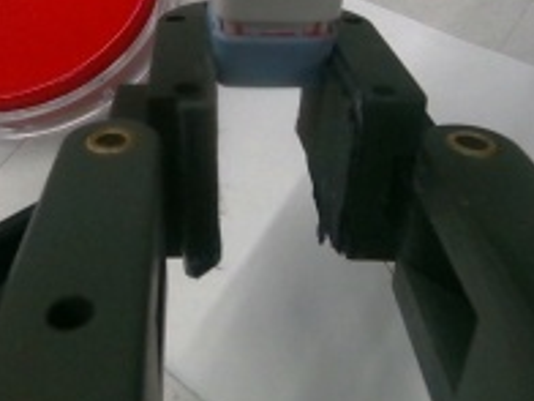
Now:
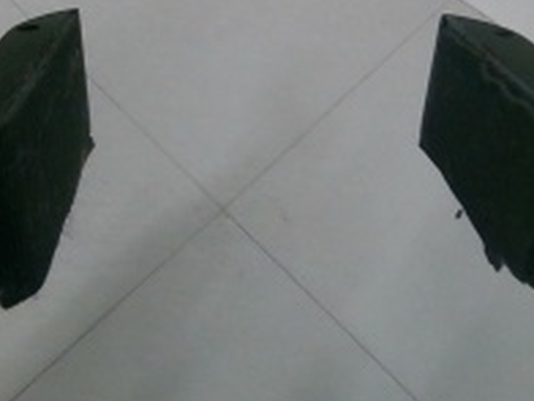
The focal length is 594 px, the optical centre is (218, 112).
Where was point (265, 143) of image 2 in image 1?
out of view
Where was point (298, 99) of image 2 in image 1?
out of view
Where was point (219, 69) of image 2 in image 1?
out of view
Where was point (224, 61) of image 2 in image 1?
out of view
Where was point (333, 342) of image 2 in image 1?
out of view
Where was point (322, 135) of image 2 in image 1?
out of view
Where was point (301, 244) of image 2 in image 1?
out of view
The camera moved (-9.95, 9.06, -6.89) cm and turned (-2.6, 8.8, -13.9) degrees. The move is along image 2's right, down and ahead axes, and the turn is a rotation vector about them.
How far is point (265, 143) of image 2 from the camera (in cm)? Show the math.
Same point in image 1: out of view, so can't triangulate
Estimated depth ~ 15.3 cm
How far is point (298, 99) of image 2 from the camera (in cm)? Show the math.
Same point in image 1: out of view, so can't triangulate
Estimated depth ~ 16.0 cm
